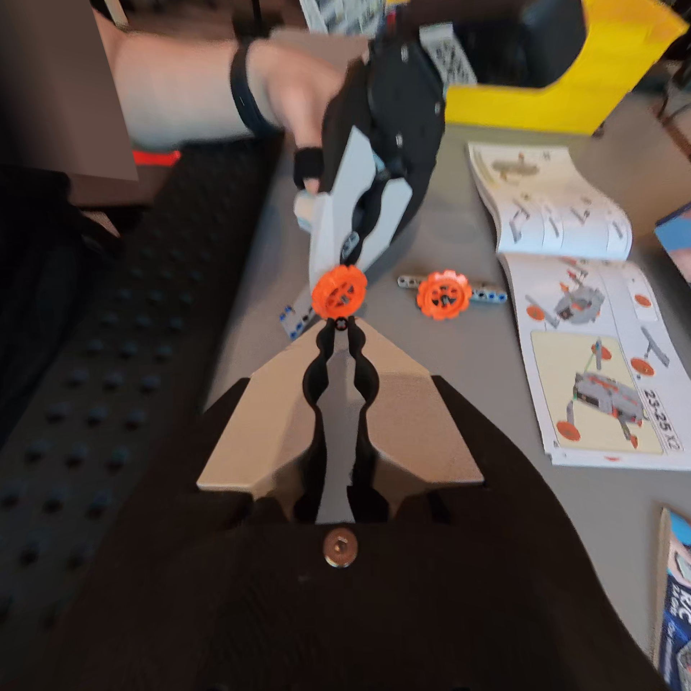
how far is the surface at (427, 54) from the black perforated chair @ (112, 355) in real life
The distance is about 27.2 cm.
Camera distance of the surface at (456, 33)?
It's roughly 14.7 cm from the lens.
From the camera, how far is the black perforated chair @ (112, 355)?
Estimated at 18.8 cm.
